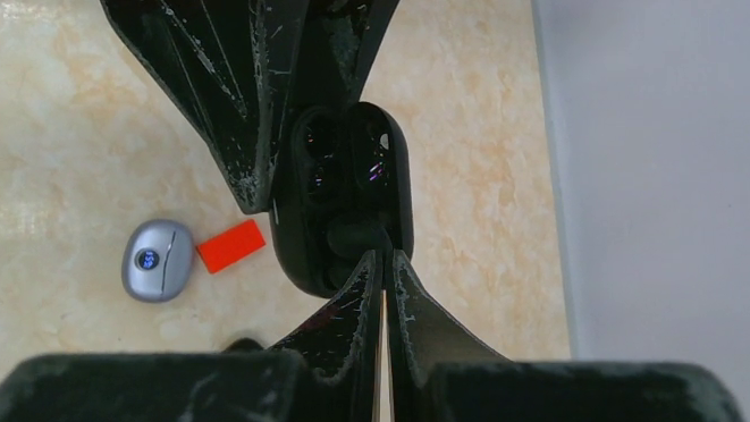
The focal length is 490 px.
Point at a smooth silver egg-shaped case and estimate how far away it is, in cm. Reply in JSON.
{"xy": [156, 284], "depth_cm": 35.8}
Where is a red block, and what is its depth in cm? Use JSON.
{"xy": [239, 241], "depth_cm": 40.6}
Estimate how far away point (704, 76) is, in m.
0.505
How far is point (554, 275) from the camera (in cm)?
62.0
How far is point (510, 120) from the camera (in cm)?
59.9
